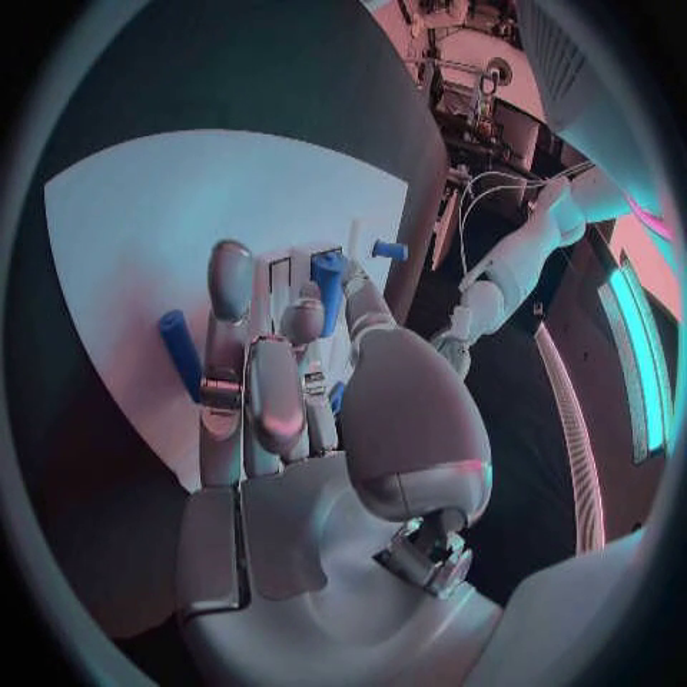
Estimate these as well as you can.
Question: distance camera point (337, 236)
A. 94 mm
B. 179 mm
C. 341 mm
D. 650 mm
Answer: B. 179 mm

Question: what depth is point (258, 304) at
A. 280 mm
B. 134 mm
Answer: B. 134 mm

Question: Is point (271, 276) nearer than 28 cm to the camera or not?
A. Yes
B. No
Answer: A. Yes

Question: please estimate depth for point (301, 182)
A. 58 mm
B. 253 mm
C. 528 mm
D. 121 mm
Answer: D. 121 mm

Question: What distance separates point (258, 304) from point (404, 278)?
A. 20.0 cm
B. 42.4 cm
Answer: B. 42.4 cm

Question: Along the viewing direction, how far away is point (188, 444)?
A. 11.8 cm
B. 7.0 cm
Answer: A. 11.8 cm

